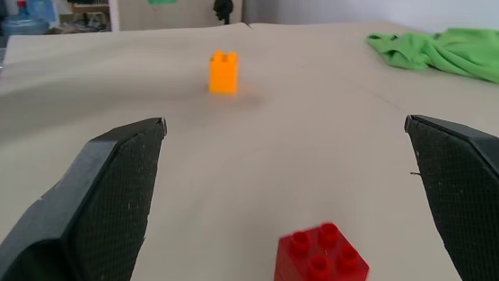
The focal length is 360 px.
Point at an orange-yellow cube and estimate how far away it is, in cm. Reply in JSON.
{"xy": [223, 62], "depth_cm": 41.2}
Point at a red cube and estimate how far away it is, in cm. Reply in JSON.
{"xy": [320, 276], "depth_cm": 15.1}
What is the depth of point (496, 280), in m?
0.064
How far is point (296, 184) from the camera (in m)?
0.273
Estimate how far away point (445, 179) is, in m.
0.081
